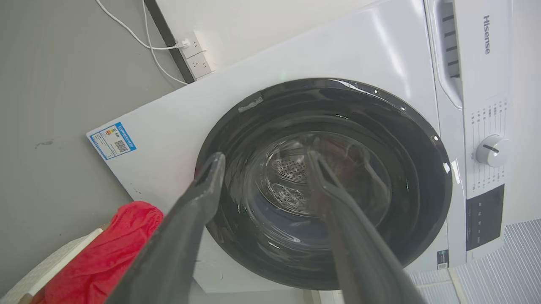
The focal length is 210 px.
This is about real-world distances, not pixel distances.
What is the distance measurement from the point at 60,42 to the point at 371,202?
0.876 m

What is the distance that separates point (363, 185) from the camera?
446mm

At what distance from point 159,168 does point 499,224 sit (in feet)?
2.660

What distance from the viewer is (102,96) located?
592 mm

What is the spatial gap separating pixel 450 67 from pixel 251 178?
41.6 cm

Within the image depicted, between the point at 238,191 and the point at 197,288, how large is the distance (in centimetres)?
44.1

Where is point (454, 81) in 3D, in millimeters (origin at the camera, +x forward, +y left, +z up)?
(333, -305, 106)

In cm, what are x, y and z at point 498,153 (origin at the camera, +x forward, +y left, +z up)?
(36.2, -41.8, -1.4)

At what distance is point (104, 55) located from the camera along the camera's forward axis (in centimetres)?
63.7

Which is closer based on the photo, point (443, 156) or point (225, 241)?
point (443, 156)

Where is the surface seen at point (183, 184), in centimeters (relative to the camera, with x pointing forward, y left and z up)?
(49.5, 20.8, -9.3)

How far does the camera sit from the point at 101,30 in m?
0.658

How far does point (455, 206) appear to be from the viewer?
0.435 m

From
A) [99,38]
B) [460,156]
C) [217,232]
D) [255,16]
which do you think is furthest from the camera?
[255,16]

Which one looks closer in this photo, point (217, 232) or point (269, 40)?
point (217, 232)

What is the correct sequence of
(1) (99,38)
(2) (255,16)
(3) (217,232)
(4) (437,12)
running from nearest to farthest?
(4) (437,12), (3) (217,232), (1) (99,38), (2) (255,16)

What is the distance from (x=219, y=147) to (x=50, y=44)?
0.544 metres

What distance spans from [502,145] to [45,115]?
939mm

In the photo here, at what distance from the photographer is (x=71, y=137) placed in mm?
481

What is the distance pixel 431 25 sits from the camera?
302 mm

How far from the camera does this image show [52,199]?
0.409 metres

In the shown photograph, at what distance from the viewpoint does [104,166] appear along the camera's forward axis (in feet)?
1.735

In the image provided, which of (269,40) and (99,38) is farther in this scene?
(269,40)
